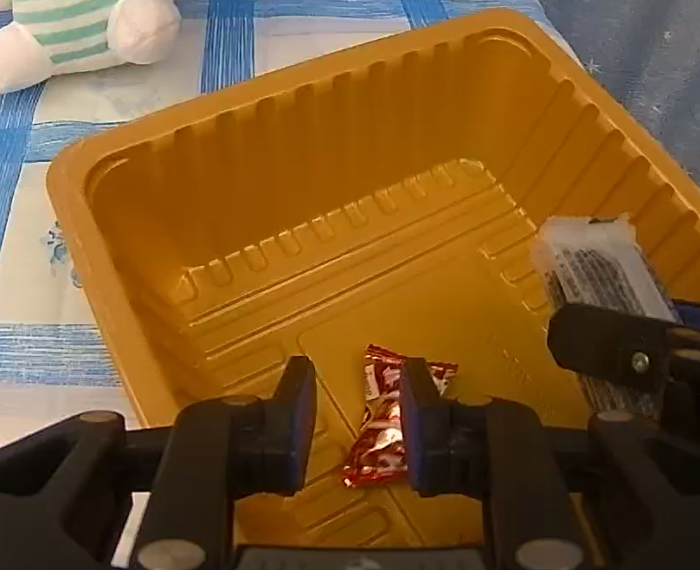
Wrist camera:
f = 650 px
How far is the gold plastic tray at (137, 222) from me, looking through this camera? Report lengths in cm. 22.6 centimeters
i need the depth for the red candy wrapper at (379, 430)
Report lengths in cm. 22.8 centimeters
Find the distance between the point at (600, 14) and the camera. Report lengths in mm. 585 millimeters
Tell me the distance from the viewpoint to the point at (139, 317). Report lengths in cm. 18.4 centimeters
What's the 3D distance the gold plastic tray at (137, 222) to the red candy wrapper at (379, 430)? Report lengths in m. 0.115 meters
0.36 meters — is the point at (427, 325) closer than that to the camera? yes
